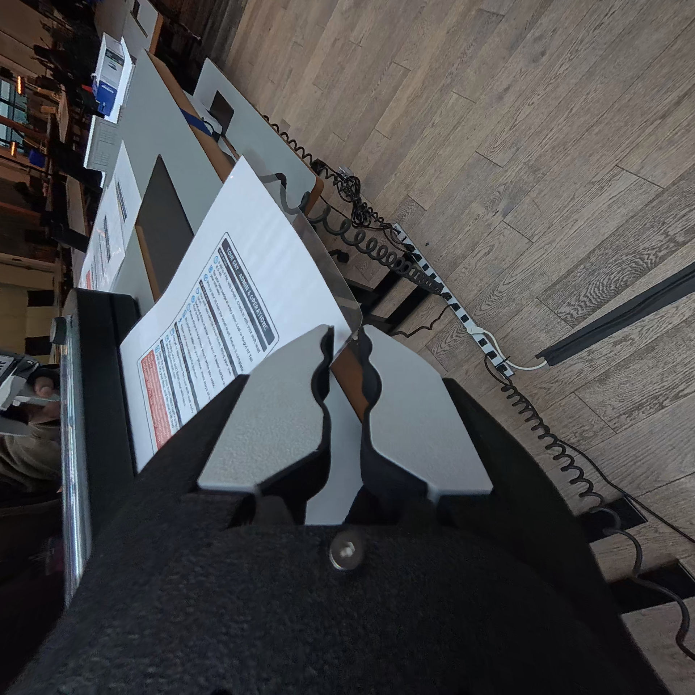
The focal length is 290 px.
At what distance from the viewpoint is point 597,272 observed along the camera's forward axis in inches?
39.62

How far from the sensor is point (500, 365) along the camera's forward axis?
1.146 metres

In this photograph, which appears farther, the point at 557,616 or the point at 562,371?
the point at 562,371

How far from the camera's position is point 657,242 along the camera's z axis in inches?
36.18

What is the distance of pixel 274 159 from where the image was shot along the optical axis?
38.36 inches

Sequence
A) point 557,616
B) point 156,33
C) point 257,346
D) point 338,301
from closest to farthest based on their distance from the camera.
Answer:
point 557,616 → point 338,301 → point 257,346 → point 156,33

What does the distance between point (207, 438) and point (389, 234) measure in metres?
1.621

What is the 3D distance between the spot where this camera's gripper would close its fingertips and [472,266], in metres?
1.303

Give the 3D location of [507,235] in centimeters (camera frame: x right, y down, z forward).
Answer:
(65.5, -45.9, 119.6)

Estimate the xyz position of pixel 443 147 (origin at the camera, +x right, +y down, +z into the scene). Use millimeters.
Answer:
(461, -961, 1398)

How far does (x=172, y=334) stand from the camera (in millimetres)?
275

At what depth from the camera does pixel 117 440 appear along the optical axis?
275 mm

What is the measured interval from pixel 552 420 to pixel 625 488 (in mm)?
266

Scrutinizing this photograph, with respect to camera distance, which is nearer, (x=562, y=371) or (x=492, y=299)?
(x=562, y=371)

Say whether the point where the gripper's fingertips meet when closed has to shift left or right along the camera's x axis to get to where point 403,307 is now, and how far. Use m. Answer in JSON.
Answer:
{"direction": "right", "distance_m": 0.272}

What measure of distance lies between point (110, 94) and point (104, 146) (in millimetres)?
362

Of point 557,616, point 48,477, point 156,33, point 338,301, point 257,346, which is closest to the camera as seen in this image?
point 557,616

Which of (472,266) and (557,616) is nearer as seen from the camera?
(557,616)

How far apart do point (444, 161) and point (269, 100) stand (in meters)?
1.892

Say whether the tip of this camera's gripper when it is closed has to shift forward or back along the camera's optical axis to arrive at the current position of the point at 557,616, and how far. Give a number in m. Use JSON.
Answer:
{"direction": "back", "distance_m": 0.101}

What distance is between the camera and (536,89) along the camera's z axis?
3.806ft

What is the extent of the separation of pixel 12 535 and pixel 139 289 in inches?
21.32

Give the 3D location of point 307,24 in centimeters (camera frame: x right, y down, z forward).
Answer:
(-29.4, -237.9, 214.5)

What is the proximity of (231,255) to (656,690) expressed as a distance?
26.6 centimetres

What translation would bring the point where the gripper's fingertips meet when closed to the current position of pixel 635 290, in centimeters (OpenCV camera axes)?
(93.1, -17.6, 79.8)

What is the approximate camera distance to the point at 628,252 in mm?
960

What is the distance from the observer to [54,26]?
15.516 ft
